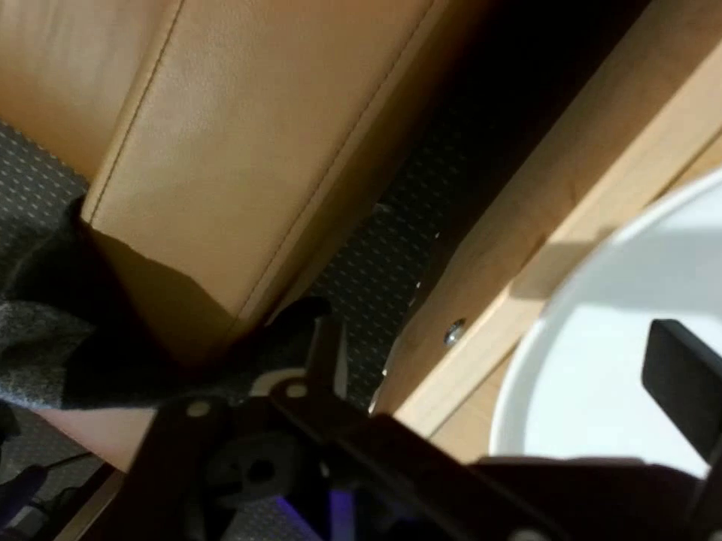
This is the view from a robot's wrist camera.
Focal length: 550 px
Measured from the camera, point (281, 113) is 10 in away.
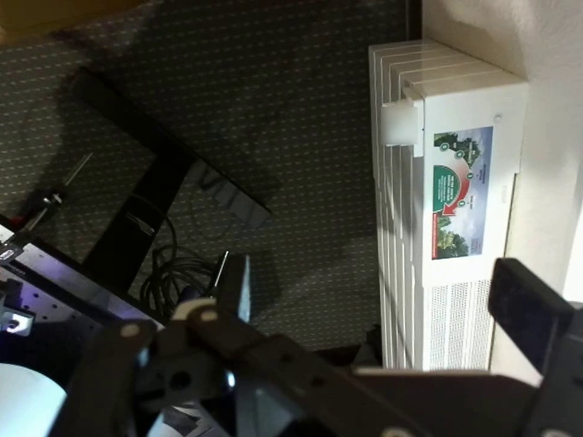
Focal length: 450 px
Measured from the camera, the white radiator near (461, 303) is 29 in away.
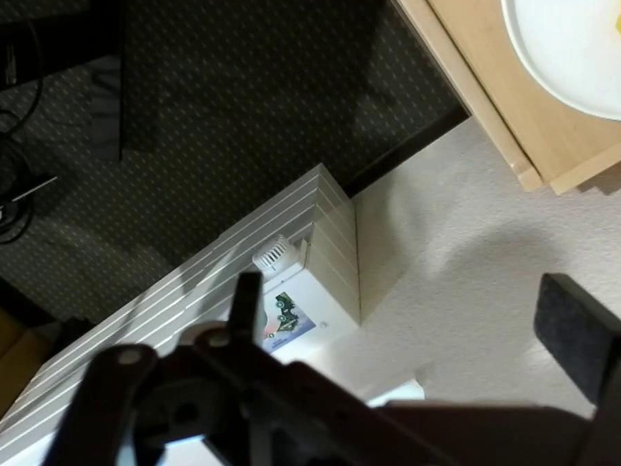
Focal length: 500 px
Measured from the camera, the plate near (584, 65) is 17 in away.
